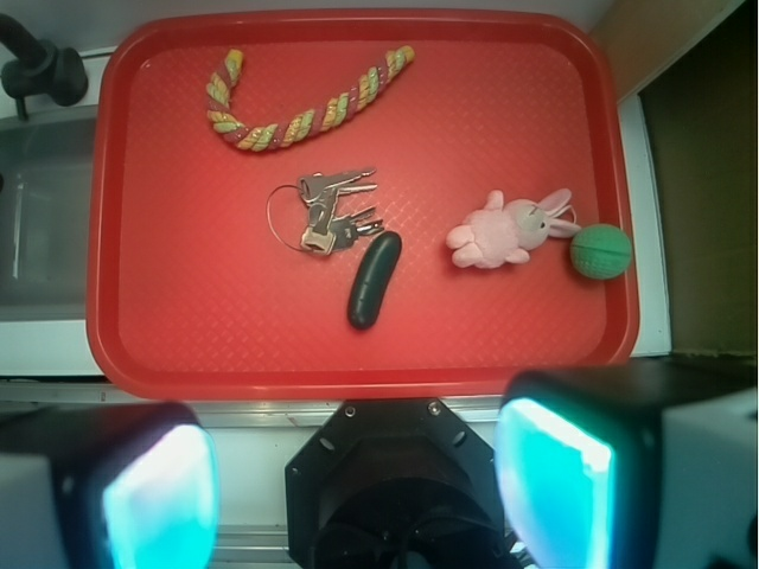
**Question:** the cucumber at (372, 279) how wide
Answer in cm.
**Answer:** Around 2.3cm, I'd say.

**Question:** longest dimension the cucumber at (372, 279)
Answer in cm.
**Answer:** Somewhere around 7.1cm.

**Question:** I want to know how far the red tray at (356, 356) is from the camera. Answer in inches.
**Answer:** Around 11.3in.

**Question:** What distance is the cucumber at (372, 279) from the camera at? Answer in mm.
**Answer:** Around 273mm.

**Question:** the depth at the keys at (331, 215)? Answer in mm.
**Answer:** Somewhere near 285mm.

